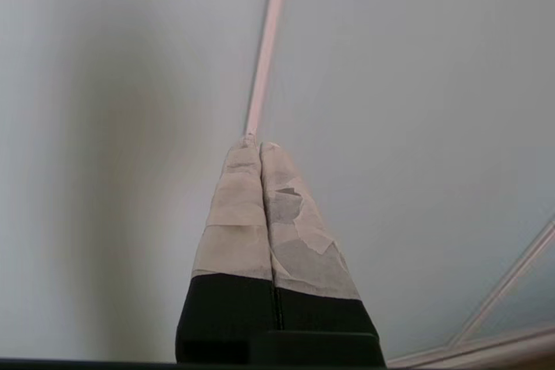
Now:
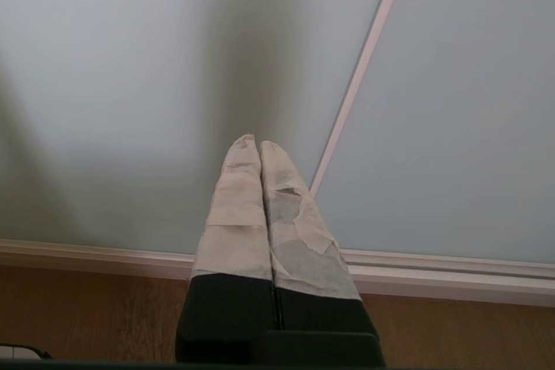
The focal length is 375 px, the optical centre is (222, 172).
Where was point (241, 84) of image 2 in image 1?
[134, 340]
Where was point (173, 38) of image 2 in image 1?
[67, 329]
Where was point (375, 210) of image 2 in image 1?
out of view
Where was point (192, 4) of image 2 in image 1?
[81, 306]
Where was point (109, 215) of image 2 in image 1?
out of view
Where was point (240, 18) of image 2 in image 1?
[124, 305]
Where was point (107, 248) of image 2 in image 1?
out of view
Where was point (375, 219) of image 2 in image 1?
out of view
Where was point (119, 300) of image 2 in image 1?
out of view
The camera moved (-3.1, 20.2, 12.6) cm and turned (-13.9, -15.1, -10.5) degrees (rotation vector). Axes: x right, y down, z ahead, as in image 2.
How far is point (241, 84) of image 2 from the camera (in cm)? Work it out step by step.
Match in image 1: (134, 340)
Lens distortion: small
Without the rotation = (134, 340) rotated by (13.9, 15.1, 10.5) degrees = (219, 228)
Disparity in y = 228 - 84 = 144 px
Pixels from centre = 228 - 172 = 56 px
Depth = (focal length * move down - pixels from centre * move ahead) / disparity = (375 * 20.2 - 56 * 12.6) / 144 = (7575 - 705.6) / 144 = 6869.4 / 144 = 47.7 cm
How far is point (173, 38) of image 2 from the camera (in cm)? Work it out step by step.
Match in image 1: (67, 329)
Lens distortion: small
Without the rotation = (67, 329) rotated by (13.9, 15.1, 10.5) degrees = (164, 205)
Disparity in y = 205 - 38 = 167 px
Pixels from centre = 205 - 172 = 33 px
Depth = (focal length * move down - pixels from centre * move ahead) / disparity = (375 * 20.2 - 33 * 12.6) / 167 = (7575 - 415.8) / 167 = 7159.2 / 167 = 42.9 cm
